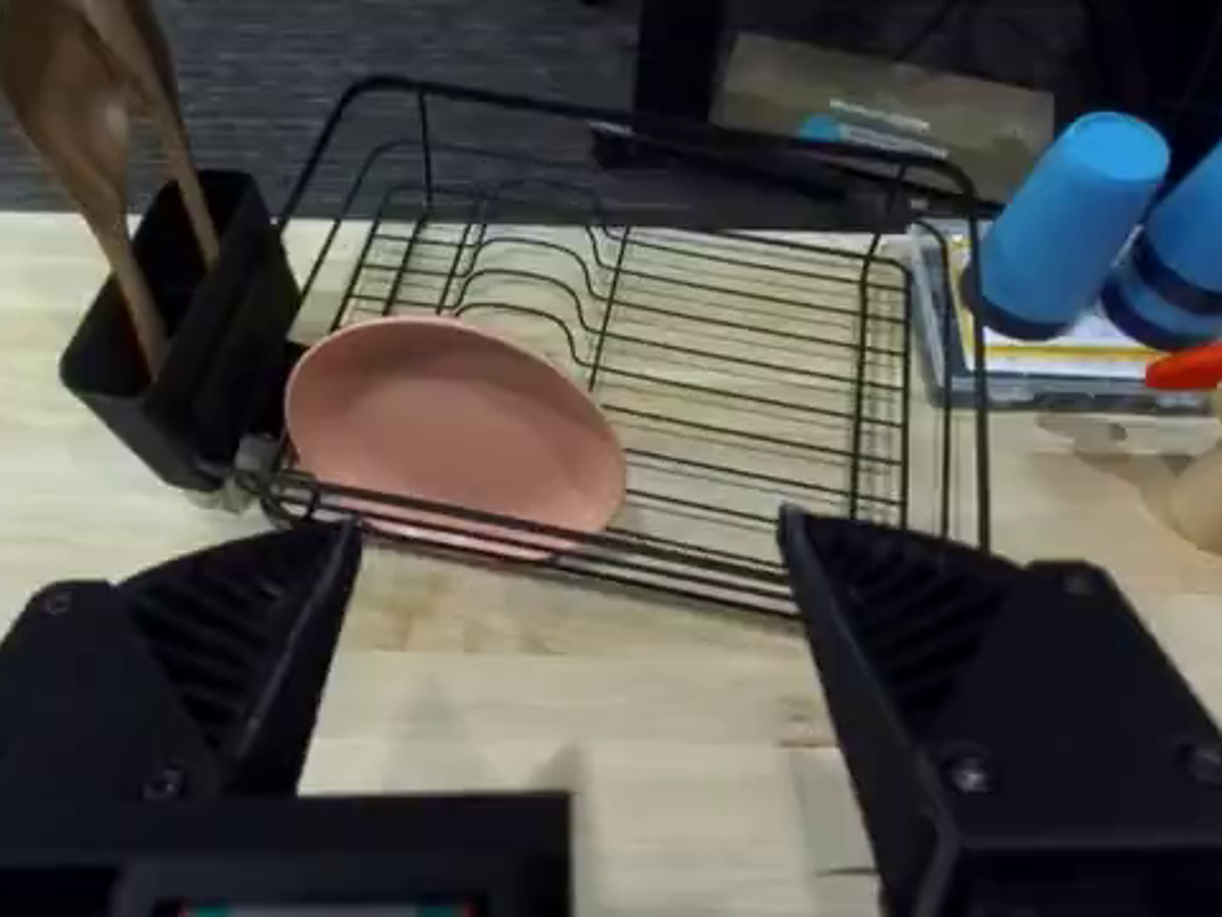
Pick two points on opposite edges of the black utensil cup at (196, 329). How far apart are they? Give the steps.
Physical size ≈ 15.1 cm
Edge pixels: (127, 447), (266, 210)
Size in pixels = √((266 − 127)² + (447 − 210)²) = 275 px
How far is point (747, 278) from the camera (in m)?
0.646
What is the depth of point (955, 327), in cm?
57.7
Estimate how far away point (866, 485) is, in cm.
56.1
